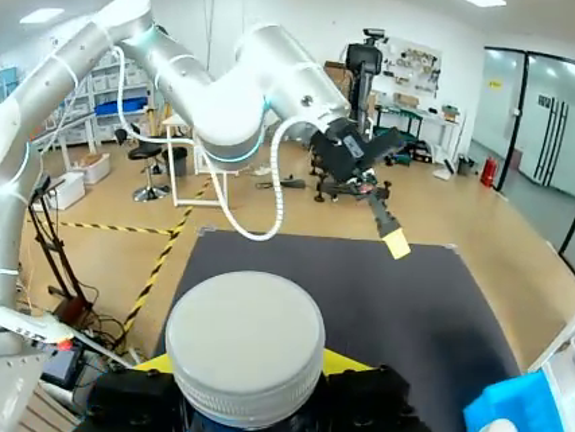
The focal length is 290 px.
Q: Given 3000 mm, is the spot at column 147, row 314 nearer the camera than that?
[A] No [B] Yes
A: [B] Yes
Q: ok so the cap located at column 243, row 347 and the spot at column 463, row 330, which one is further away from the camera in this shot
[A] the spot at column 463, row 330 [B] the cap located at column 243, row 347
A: [A] the spot at column 463, row 330
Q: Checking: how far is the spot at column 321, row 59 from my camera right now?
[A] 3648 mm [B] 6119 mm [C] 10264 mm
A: [A] 3648 mm
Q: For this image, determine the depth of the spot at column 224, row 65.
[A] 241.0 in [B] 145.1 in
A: [B] 145.1 in
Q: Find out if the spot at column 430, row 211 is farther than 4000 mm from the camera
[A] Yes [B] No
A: [B] No
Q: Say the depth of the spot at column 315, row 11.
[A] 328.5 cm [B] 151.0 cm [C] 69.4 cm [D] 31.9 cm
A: [A] 328.5 cm
